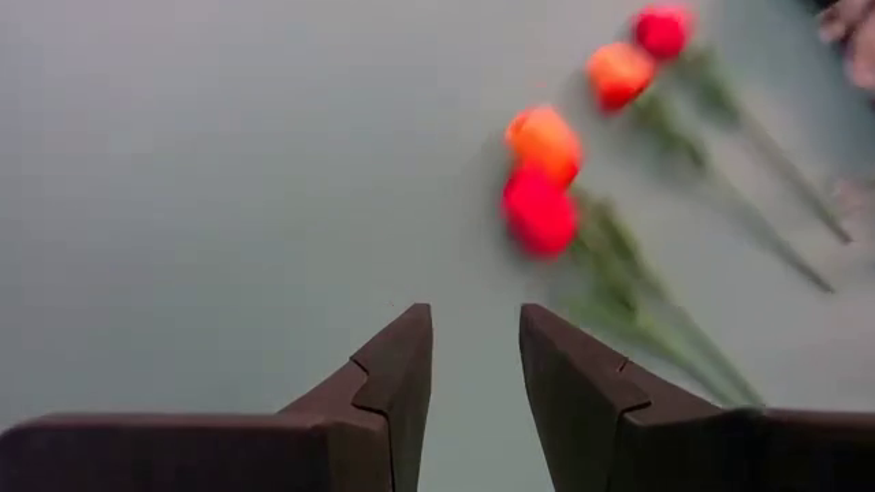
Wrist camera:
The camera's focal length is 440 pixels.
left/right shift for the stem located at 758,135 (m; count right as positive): 0.285
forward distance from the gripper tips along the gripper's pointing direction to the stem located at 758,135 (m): 0.325
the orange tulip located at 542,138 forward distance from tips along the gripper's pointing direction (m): 0.142
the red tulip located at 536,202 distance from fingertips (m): 0.130
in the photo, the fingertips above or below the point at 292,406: above
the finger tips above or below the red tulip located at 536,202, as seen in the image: below
